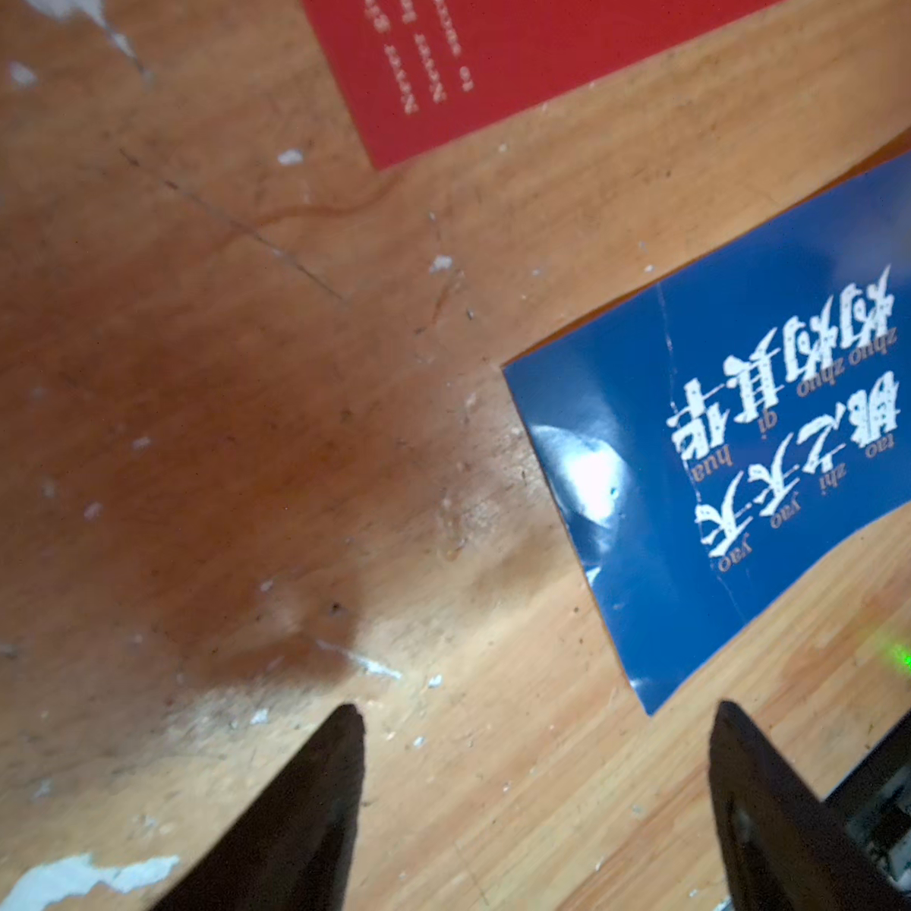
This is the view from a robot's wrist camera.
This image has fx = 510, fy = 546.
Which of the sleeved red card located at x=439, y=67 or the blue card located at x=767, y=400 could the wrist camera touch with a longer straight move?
the blue card

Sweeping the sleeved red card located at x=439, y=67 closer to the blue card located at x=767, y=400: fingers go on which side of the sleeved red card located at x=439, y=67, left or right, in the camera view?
left

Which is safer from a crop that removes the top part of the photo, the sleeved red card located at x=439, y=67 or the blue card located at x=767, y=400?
the blue card

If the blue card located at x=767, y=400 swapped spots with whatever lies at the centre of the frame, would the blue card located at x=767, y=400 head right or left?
left

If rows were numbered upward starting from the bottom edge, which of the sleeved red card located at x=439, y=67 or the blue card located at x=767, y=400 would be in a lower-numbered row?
the blue card

